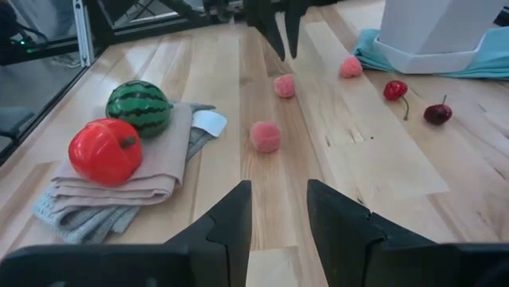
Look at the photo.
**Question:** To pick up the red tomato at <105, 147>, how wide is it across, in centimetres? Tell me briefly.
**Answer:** Just about 5.9cm.

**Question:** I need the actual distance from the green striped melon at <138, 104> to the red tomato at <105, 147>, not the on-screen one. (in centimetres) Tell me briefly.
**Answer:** It comes to 5.6cm.

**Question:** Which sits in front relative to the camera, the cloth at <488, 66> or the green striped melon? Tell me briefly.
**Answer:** Closer: the green striped melon

